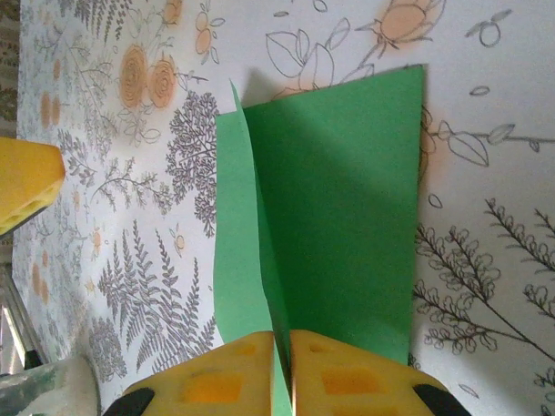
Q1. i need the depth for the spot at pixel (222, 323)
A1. 163 mm.

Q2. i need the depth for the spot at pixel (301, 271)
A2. 129 mm.

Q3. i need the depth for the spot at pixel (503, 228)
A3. 87 mm.

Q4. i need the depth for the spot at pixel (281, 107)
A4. 134 mm.

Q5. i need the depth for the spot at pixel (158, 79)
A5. 204 mm.

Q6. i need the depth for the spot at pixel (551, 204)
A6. 80 mm.

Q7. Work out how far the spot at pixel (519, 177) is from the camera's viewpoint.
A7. 84 mm.

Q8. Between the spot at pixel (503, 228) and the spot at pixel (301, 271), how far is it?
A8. 66 mm.

